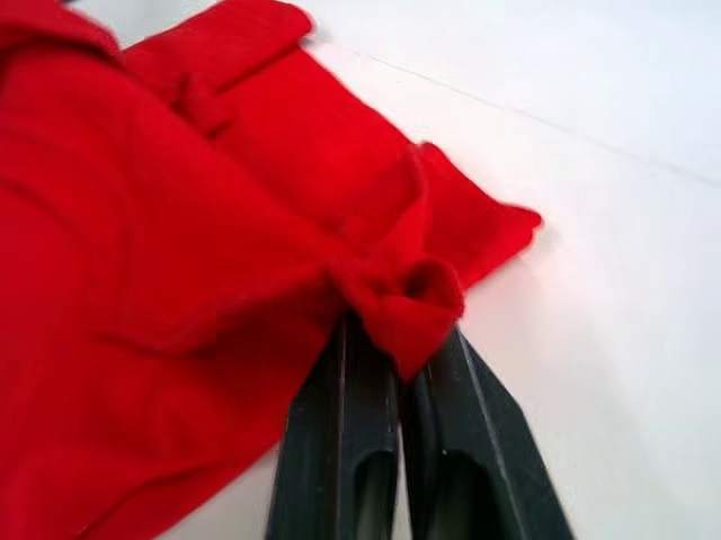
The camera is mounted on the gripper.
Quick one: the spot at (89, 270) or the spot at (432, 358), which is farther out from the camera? The spot at (89, 270)
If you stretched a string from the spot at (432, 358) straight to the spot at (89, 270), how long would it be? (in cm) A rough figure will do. 13 cm
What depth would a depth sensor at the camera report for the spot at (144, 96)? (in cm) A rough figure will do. 19 cm
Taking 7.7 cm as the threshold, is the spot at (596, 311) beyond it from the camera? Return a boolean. True
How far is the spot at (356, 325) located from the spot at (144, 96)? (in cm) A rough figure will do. 17 cm
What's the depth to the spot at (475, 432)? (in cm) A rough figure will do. 6 cm
